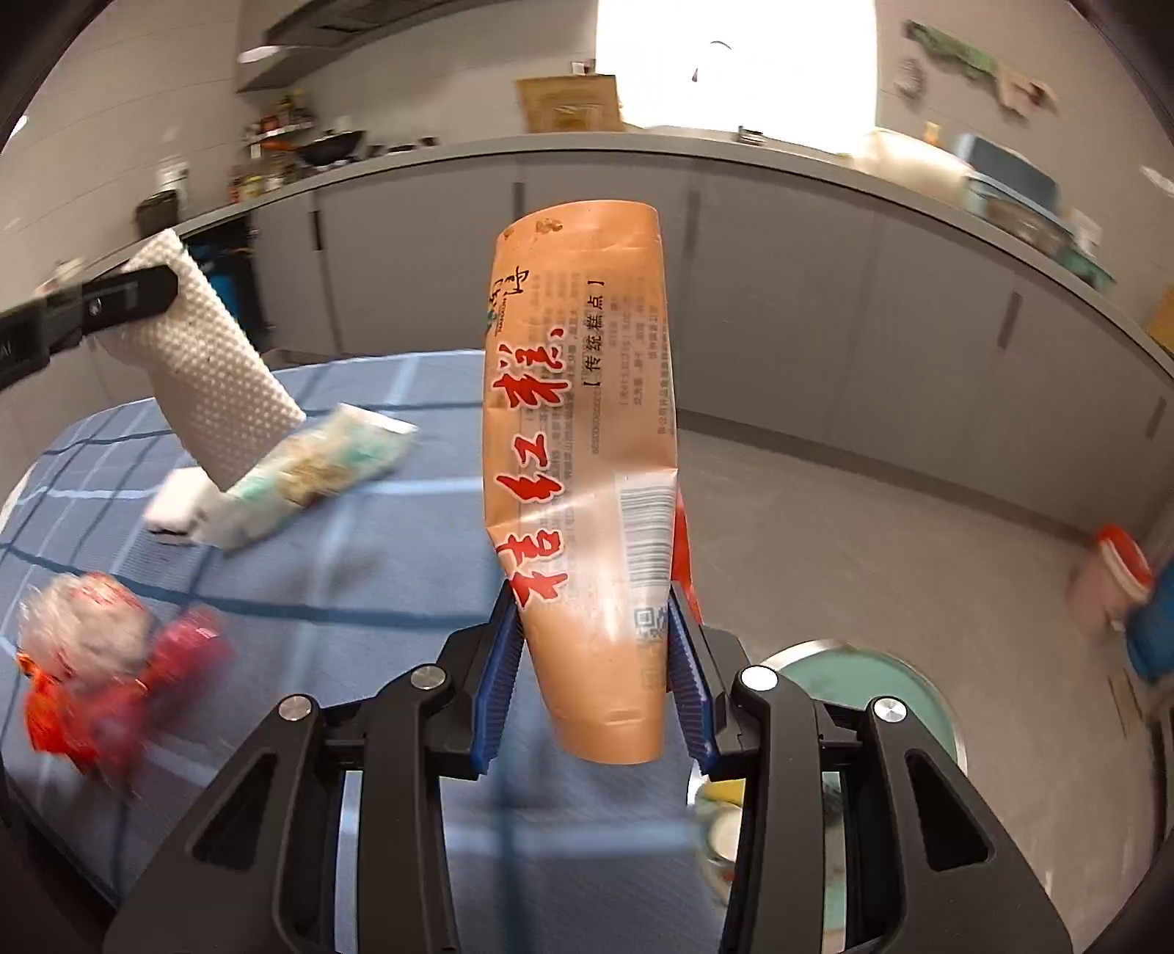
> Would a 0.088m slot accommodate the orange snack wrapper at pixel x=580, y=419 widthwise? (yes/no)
yes
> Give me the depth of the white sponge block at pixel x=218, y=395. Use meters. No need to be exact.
around 0.13m
